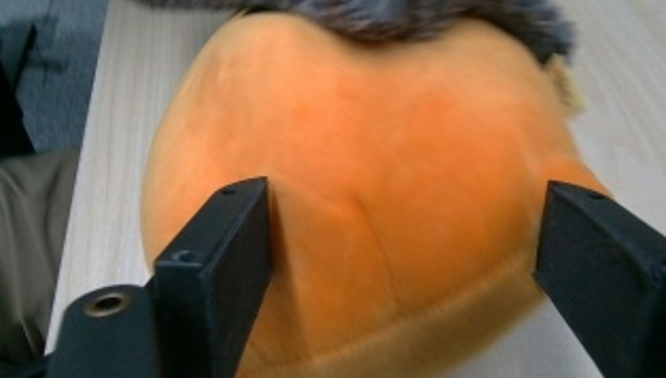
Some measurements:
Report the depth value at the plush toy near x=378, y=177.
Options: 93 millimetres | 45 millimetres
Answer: 93 millimetres
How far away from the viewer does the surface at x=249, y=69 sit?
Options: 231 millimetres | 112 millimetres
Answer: 112 millimetres
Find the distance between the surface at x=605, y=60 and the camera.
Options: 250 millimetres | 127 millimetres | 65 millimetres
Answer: 250 millimetres
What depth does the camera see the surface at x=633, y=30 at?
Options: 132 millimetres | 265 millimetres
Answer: 265 millimetres
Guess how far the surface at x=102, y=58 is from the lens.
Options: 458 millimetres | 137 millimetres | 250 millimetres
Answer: 250 millimetres
